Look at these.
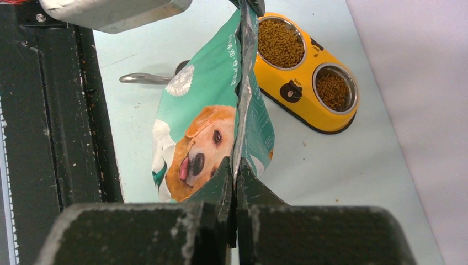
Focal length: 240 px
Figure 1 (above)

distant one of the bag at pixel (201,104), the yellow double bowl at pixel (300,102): yellow double bowl
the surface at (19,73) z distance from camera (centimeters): 40.0
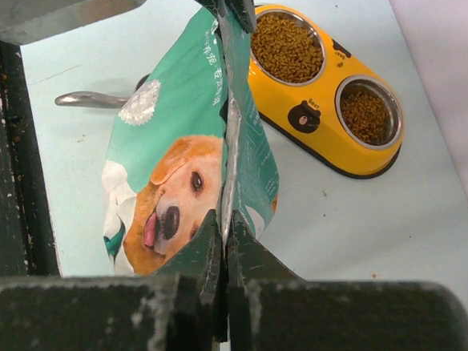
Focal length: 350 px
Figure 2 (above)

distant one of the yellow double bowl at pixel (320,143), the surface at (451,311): yellow double bowl at pixel (320,143)
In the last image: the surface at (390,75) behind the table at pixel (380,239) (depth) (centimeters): 10.2
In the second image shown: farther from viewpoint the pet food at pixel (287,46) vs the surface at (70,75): pet food at pixel (287,46)
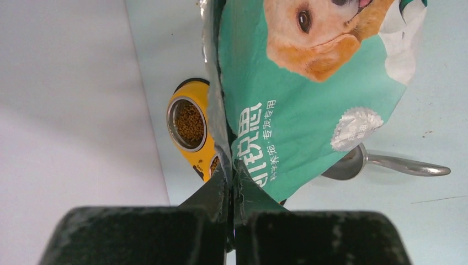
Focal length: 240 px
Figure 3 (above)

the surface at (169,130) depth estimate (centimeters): 59.7
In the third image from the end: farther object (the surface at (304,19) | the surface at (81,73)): surface at (304,19)
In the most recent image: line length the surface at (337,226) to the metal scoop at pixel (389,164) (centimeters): 37.2
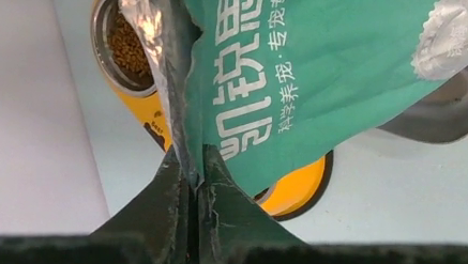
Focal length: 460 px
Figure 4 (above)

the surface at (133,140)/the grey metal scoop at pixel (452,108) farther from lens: surface at (133,140)
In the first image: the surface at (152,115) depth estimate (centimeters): 46.1
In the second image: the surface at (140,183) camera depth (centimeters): 26.0
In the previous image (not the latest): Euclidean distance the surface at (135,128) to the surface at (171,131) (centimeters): 15.0
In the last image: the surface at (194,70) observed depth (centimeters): 11.9
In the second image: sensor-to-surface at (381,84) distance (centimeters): 60.0
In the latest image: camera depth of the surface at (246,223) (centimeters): 8.6
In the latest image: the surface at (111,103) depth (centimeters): 67.4
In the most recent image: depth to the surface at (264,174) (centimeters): 16.3
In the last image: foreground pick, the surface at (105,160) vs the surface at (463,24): surface at (463,24)
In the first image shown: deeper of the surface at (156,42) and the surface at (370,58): surface at (370,58)
